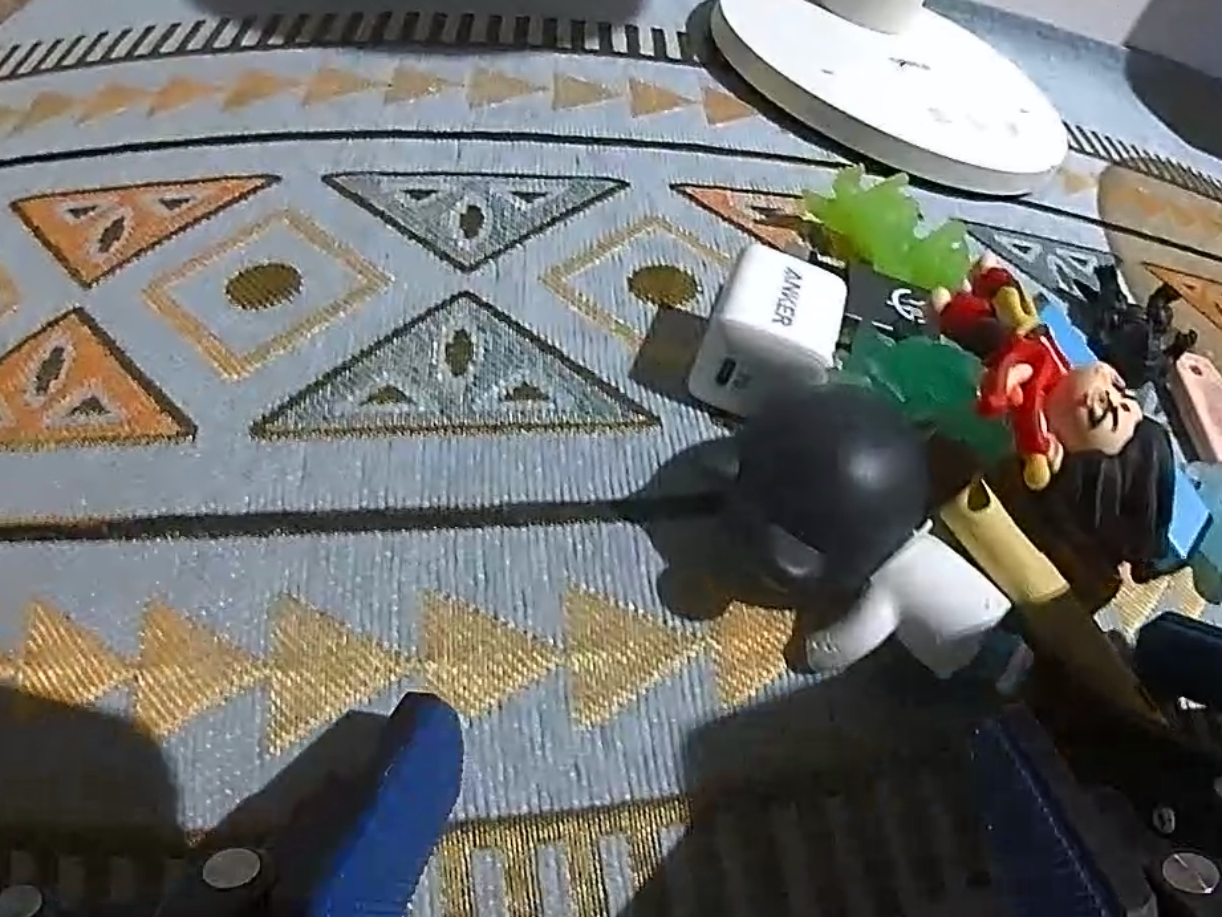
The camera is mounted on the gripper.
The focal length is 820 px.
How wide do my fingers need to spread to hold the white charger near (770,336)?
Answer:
2.7 cm
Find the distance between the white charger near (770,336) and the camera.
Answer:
16.3 cm
